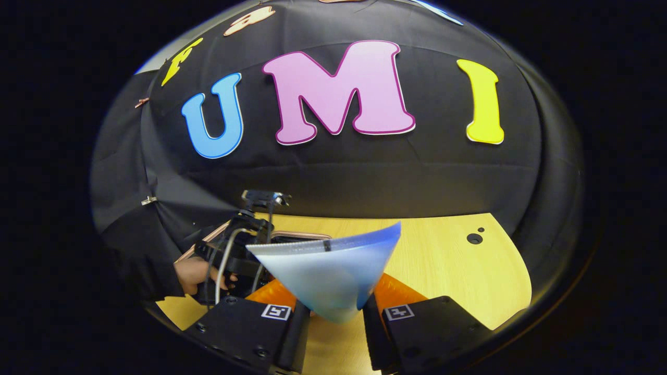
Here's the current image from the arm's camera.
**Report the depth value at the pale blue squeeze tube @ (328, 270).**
63 millimetres.

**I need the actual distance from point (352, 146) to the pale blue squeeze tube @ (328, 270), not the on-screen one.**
389 millimetres.

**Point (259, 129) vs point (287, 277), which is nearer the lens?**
Point (287, 277).

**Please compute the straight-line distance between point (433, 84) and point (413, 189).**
344 millimetres.

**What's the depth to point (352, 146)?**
410 millimetres.

